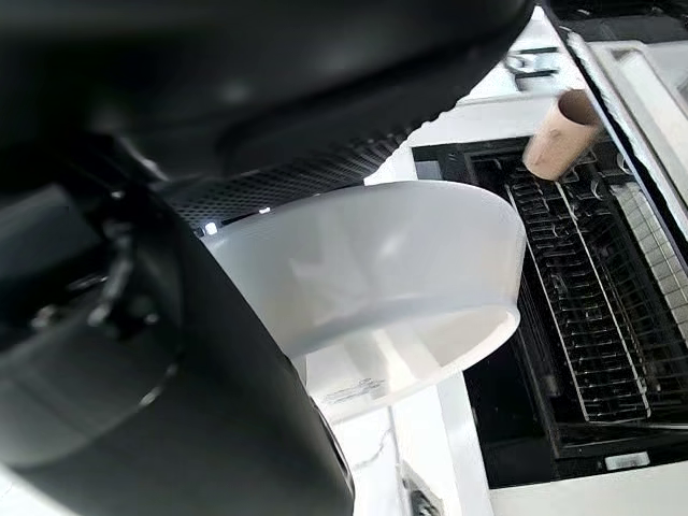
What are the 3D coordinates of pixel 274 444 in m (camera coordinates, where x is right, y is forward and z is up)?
(-0.014, 0.066, -0.036)

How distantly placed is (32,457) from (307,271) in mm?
62

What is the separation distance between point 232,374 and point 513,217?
10.5 centimetres

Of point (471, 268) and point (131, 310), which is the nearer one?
point (131, 310)

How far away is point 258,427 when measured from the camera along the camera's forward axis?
0.063 meters

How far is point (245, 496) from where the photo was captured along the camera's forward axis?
64 mm

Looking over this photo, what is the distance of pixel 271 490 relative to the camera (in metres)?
0.067

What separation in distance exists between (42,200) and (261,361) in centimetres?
4.3

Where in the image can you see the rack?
[585,312]

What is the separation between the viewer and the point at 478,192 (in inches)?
3.98

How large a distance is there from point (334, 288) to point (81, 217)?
58mm

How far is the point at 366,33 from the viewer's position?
0.156ft

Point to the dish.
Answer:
[371,280]

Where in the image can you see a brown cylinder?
(562, 134)

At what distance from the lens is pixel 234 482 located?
62 millimetres

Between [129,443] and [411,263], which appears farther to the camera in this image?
[411,263]

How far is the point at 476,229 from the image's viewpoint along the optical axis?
0.336ft

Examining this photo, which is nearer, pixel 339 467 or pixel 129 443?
pixel 129 443

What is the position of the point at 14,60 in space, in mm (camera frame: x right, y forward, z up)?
(-38, 36, 24)

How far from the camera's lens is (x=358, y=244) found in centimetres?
8.8
